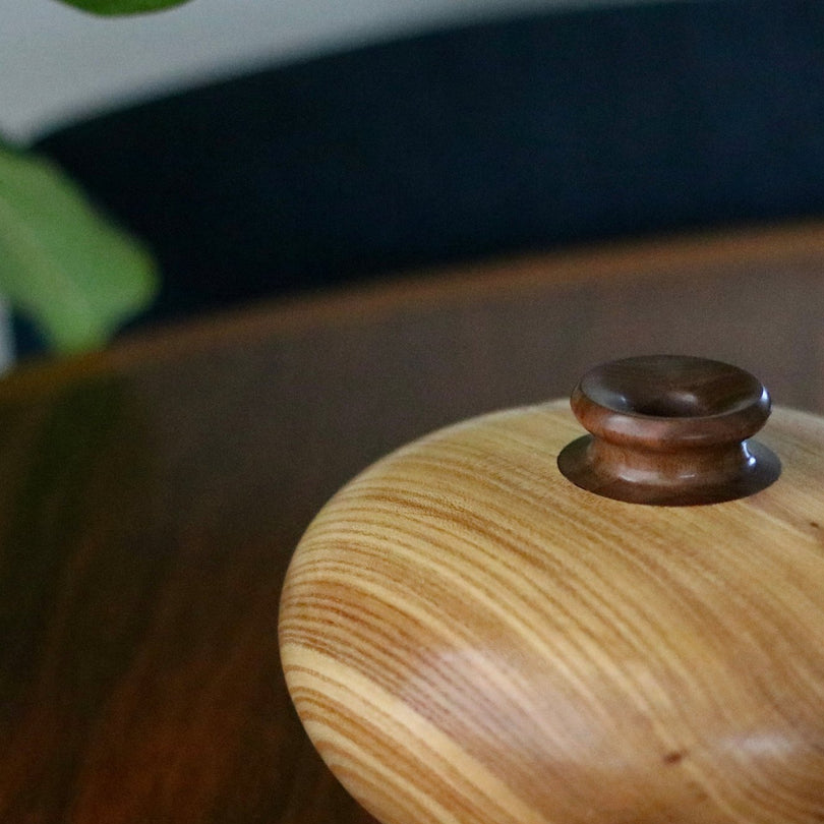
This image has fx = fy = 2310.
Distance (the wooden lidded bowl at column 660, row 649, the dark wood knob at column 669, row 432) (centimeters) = 4.9
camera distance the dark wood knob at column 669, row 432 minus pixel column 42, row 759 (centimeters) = -9.6
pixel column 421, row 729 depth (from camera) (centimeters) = 43.9
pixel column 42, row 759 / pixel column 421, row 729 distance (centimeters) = 14.9
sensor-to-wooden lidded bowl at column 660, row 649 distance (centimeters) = 42.8
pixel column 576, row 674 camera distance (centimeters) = 42.8
